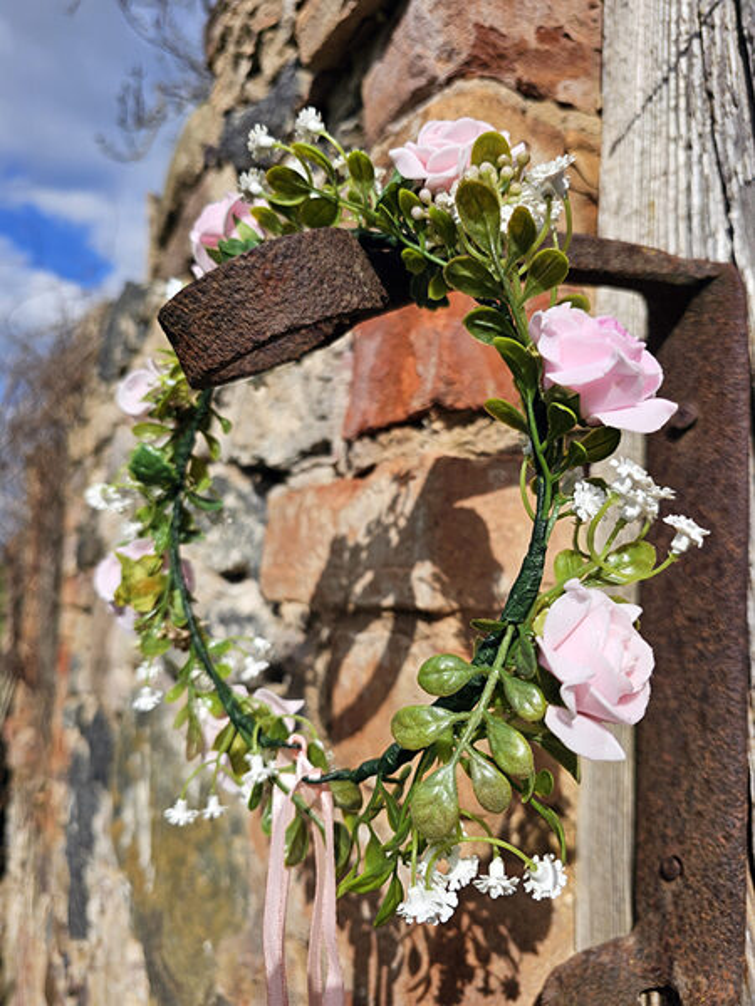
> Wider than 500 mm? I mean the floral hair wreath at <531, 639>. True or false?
False.
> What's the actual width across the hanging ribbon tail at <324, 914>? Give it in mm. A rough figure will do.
Roughly 6 mm.
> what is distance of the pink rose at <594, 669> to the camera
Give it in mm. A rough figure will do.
Roughly 276 mm.
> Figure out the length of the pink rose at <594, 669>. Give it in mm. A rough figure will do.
Roughly 41 mm.
